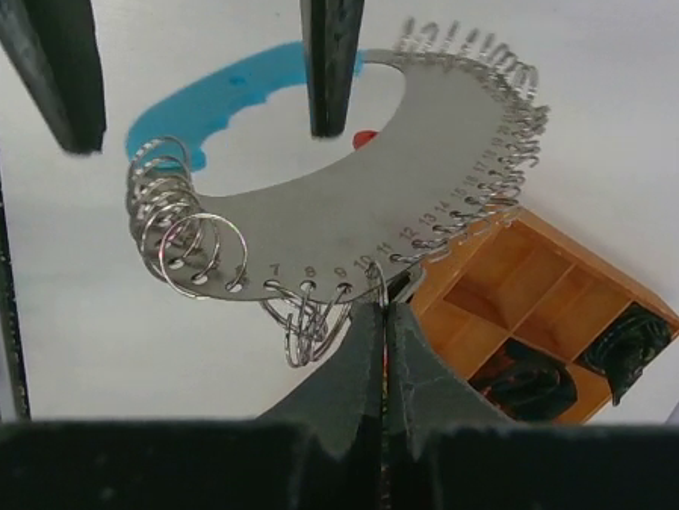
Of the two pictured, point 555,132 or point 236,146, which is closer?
point 236,146

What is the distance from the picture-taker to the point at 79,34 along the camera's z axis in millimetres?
95

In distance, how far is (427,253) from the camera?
16.3 centimetres

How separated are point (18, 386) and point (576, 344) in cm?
47.8

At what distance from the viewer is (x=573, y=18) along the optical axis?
0.398 meters

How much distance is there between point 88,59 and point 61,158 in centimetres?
33.0

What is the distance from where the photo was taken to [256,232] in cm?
17.3

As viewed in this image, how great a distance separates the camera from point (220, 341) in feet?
1.663

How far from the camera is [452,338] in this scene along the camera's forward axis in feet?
1.791

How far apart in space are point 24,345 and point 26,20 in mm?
451

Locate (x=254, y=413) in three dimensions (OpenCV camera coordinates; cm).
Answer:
(-7.8, 14.9, 56.4)

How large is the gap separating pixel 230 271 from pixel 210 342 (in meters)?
0.359

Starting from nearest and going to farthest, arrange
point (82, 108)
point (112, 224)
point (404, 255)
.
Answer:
point (82, 108)
point (404, 255)
point (112, 224)

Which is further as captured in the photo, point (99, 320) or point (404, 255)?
point (99, 320)

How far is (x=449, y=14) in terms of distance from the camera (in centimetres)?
38.3

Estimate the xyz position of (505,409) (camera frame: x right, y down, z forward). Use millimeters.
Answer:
(151, 140, 526)

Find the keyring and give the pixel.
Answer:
[366,185]

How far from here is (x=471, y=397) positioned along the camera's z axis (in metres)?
0.087
